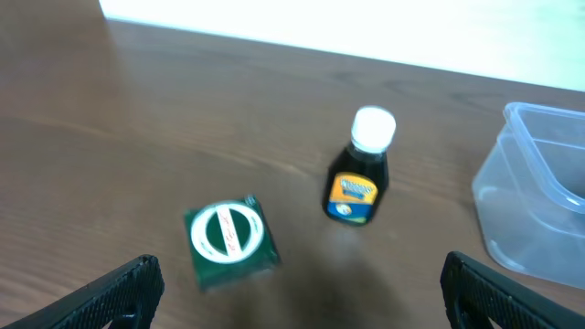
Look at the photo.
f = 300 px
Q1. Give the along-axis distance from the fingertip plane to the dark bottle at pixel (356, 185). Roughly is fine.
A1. 15 centimeters

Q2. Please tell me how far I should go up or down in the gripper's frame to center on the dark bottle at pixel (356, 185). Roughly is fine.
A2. 5 centimeters down

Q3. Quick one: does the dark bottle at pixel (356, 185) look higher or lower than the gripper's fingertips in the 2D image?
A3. higher

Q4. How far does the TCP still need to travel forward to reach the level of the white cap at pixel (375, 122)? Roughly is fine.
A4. 14 centimeters

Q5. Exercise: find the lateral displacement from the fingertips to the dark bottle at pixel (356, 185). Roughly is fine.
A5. 5 centimeters to the right

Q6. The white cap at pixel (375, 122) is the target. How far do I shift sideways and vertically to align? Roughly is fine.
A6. 6 centimeters to the right; 0 centimeters up

